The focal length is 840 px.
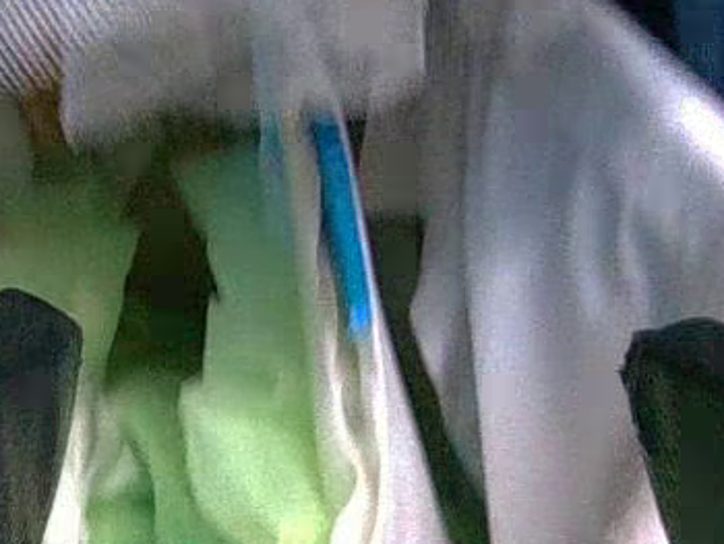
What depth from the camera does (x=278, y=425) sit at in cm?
25.8

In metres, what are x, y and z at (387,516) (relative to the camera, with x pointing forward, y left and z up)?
(0.230, -0.007, -0.067)

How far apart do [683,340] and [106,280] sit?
0.308m

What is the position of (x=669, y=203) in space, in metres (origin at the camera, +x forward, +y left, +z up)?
(0.201, -0.070, 0.016)

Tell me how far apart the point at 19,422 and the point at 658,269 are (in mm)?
166

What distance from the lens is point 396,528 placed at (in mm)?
235

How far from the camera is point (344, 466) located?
0.226 meters

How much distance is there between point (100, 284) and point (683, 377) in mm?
309

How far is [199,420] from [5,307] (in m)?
0.183

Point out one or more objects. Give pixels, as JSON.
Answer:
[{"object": "white garment", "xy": [615, 435]}]

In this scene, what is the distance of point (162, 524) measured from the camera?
37.9 cm

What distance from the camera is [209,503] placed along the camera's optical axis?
248mm

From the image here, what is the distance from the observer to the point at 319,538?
230 mm

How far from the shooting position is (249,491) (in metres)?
0.242

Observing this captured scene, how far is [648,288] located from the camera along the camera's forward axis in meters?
0.210
